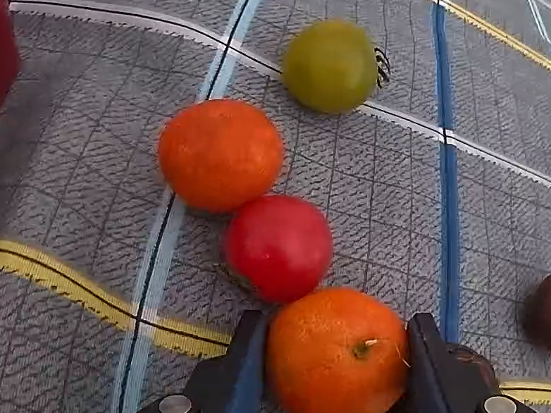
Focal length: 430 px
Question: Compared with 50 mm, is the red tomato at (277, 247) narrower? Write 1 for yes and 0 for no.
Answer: 1

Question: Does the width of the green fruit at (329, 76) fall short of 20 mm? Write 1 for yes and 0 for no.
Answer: 0

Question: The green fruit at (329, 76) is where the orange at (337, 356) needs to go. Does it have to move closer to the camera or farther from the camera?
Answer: farther

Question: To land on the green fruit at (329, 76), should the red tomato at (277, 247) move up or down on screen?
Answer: up

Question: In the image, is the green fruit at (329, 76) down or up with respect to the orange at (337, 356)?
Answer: up

